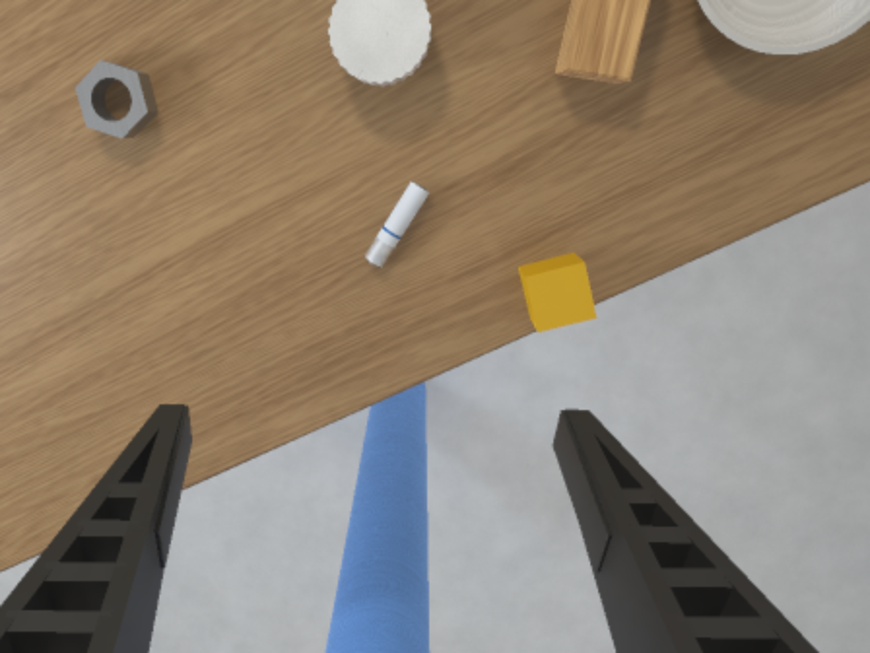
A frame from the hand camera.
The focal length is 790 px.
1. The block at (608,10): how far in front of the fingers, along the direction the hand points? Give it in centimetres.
About 24.3 centimetres.
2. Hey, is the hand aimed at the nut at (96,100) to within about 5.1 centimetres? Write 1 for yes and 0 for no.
0
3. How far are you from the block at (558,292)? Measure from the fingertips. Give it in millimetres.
About 244 millimetres.
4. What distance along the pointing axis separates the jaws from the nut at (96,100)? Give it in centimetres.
About 27.1 centimetres.
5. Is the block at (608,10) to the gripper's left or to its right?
Right.
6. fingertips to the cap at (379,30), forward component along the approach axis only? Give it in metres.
About 0.247 metres.
